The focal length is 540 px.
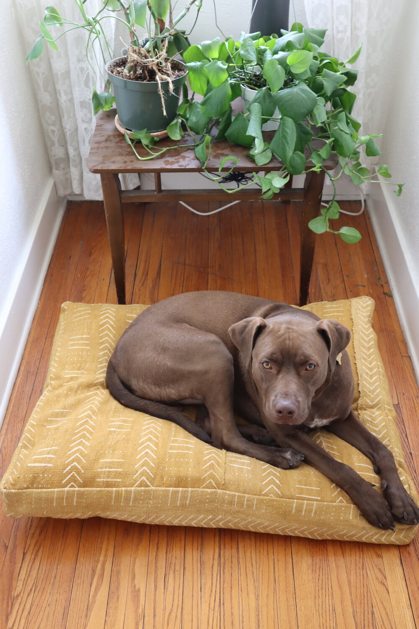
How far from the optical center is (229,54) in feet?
6.36

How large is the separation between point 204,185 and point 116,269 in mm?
923

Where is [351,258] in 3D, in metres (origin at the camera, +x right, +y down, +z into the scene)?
(0.74, -0.29, 2.81)

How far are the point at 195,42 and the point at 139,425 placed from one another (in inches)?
74.0

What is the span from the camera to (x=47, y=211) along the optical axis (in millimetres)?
2846

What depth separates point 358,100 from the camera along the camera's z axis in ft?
8.23

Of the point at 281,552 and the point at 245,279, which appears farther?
the point at 245,279

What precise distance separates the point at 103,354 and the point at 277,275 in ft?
3.30

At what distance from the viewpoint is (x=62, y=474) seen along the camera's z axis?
1.71m

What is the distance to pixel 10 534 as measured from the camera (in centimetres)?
178

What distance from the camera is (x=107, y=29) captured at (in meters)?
2.37

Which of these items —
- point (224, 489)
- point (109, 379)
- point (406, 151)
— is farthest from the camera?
point (406, 151)

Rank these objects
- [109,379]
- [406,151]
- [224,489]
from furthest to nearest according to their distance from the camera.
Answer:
[406,151] > [109,379] > [224,489]

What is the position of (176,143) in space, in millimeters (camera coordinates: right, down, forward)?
(-132, -677, 2145)

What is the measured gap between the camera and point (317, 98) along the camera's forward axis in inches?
74.2

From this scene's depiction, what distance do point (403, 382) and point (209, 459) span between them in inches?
37.6

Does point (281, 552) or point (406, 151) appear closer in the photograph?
point (281, 552)

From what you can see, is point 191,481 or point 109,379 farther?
point 109,379

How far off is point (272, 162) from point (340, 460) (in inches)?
43.5

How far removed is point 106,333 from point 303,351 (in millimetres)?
944

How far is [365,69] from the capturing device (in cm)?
252

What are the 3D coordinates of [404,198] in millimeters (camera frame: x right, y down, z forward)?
(933, -554, 2590)

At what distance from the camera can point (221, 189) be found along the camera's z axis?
8.35ft
